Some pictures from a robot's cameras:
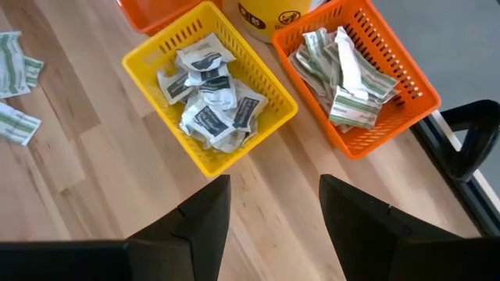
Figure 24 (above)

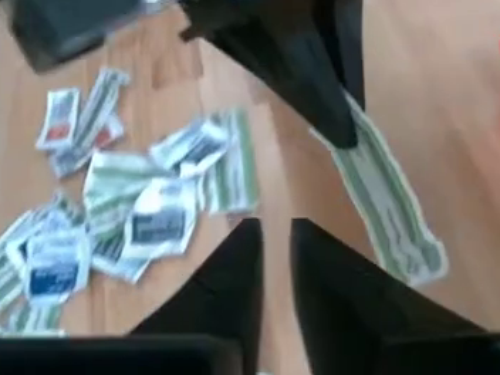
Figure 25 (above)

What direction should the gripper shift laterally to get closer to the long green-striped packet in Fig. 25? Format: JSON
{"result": "right"}
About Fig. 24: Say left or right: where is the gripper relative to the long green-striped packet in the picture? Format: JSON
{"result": "right"}
